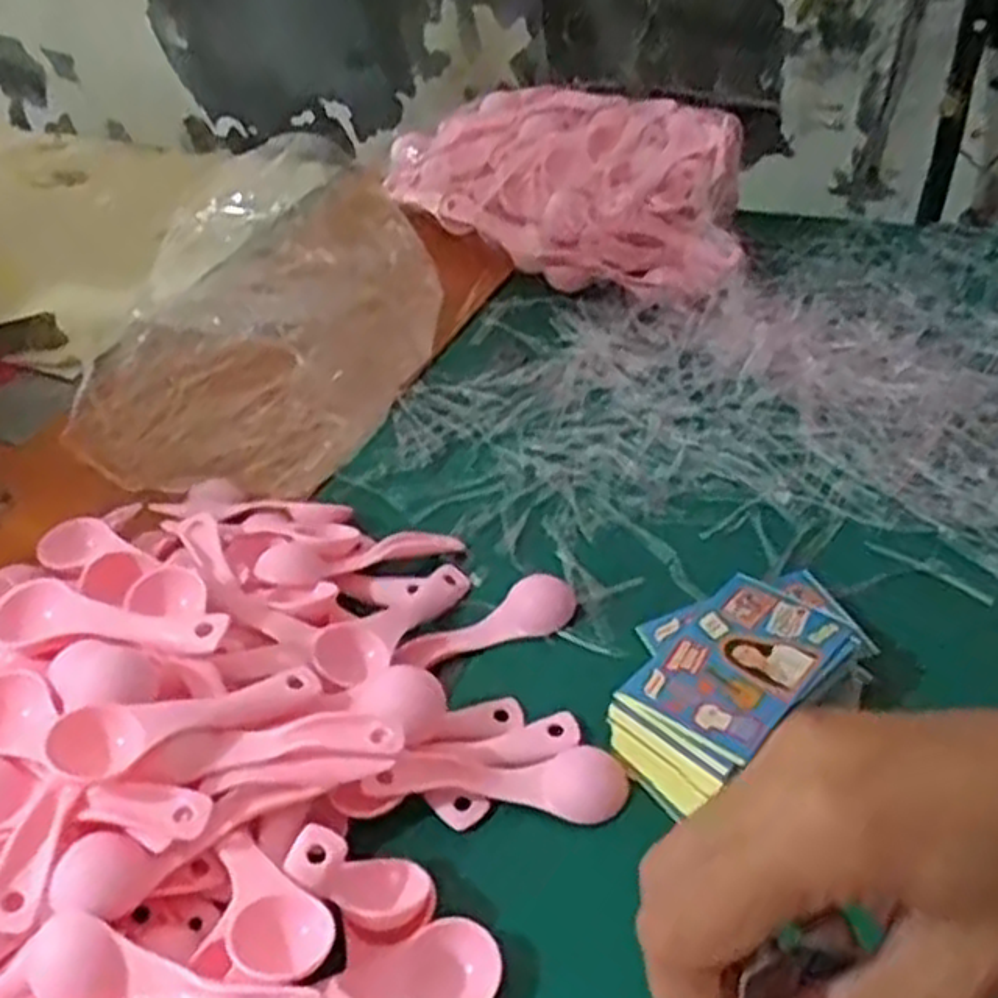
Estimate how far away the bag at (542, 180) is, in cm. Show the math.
Edge pixels: (387, 169), (735, 210)
True size ≈ 27.7 cm
Apparent size = √((735 − 387)² + (210 − 169)²) = 350 px
Focal length ≈ 1020 px
Depth = focal length × true size / apparent size = 1020 × 27.7 / 350 = 80.7 cm
